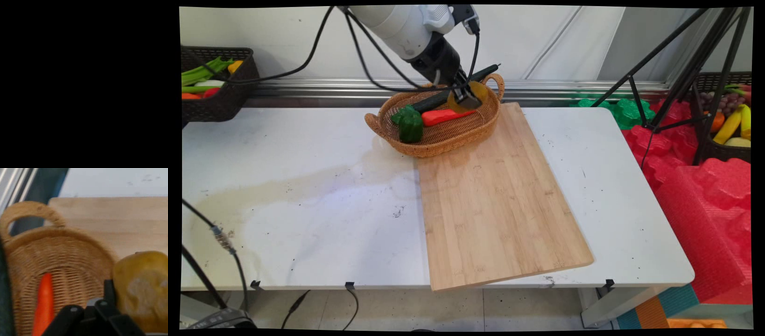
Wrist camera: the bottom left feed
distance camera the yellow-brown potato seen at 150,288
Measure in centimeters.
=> 14.9 cm
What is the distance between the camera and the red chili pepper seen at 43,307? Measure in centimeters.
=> 40.7 cm
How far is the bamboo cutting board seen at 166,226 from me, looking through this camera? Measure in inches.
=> 16.9 in
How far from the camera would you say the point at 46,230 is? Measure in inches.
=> 15.7 in
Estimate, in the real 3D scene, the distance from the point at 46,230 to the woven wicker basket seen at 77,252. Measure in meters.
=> 0.062 m
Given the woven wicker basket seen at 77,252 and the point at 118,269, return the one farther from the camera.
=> the woven wicker basket seen at 77,252
